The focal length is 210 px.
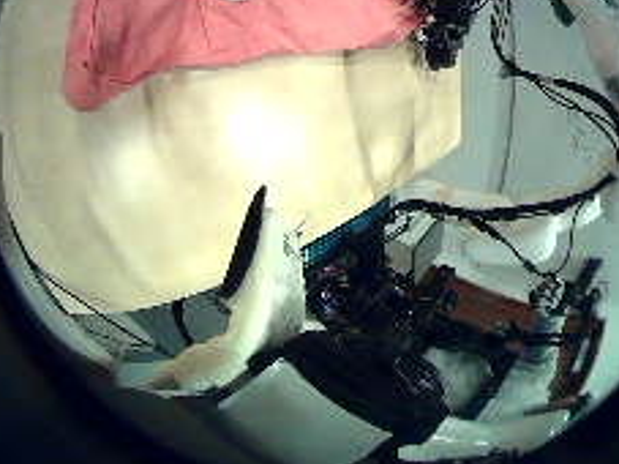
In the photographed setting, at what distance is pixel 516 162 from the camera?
2.560ft

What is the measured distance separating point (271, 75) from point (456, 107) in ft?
2.23

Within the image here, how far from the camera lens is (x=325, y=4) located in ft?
0.52

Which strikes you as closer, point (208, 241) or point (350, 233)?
point (208, 241)

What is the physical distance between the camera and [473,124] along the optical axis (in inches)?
33.30

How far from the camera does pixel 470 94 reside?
738 mm

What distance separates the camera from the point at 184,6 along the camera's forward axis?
0.349 feet

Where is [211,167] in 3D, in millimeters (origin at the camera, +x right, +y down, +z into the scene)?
(-126, -69, 252)

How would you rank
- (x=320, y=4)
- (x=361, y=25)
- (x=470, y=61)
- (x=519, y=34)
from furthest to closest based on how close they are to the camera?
(x=470, y=61) → (x=519, y=34) → (x=361, y=25) → (x=320, y=4)

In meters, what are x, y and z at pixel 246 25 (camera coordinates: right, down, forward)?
(-0.085, -0.204, 0.145)

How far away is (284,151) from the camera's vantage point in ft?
0.94

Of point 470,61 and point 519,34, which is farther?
point 470,61

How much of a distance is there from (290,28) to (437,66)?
0.35 meters

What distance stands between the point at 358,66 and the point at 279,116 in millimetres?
171

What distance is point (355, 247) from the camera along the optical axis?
0.59 metres

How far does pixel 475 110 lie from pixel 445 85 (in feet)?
2.15

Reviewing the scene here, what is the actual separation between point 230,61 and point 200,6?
7.0 centimetres

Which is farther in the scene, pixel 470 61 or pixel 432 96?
pixel 470 61

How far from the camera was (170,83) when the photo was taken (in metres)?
0.17

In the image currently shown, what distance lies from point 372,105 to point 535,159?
114.5 centimetres

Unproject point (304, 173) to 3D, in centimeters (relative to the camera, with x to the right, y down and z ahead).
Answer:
(-1.0, -9.0, 32.6)

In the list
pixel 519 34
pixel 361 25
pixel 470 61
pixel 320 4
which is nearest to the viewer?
pixel 320 4

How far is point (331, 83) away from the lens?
0.26 metres
